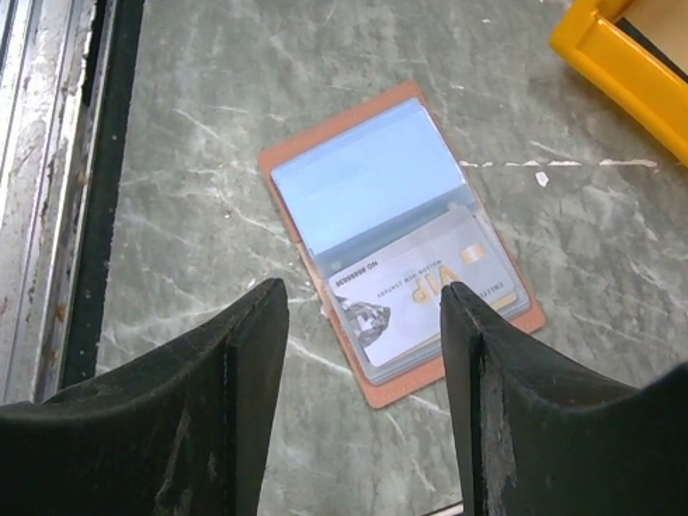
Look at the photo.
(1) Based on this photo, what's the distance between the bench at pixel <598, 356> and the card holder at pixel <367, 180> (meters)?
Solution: Around 0.156 m.
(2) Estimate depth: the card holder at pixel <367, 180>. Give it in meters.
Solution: About 0.310 m from the camera.
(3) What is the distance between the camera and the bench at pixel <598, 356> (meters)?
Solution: The depth is 0.284 m.
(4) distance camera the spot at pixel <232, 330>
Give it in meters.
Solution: 0.110 m, roughly.
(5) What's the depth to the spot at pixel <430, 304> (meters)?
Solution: About 0.291 m from the camera.
